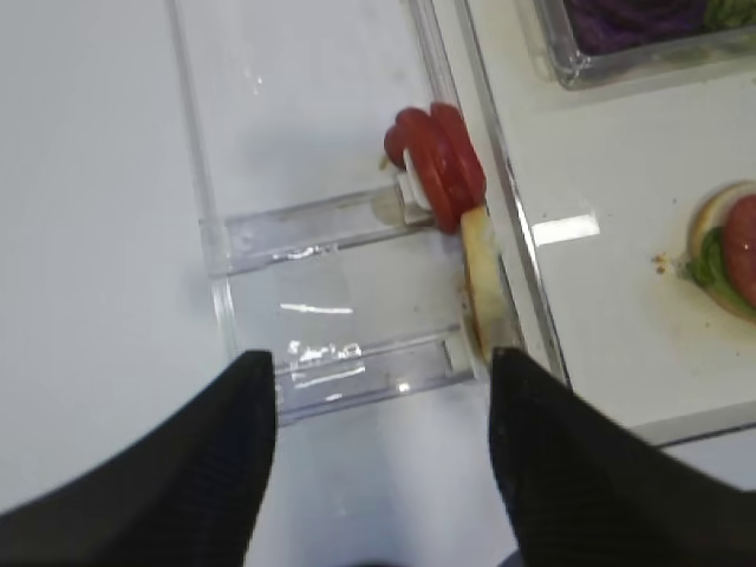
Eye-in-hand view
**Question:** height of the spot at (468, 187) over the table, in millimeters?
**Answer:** 56

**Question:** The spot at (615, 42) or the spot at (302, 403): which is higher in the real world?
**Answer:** spot at (615, 42)

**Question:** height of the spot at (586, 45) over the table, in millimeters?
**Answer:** 31

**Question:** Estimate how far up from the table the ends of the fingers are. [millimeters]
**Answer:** 242

